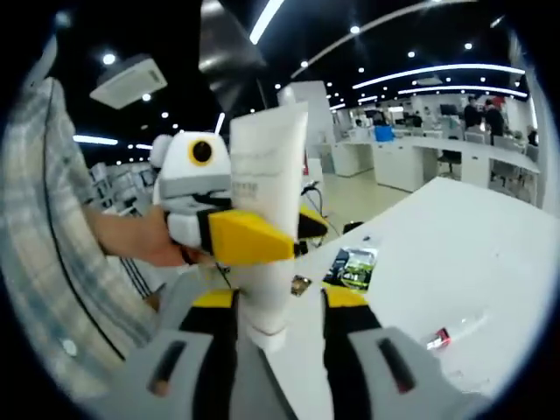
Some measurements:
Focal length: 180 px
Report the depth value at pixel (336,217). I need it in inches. 86.3
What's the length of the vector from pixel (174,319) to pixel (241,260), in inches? 18.5
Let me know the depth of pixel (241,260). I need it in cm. 8.8
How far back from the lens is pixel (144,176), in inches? 176.9
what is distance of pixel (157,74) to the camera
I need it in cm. 147.0
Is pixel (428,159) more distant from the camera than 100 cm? yes
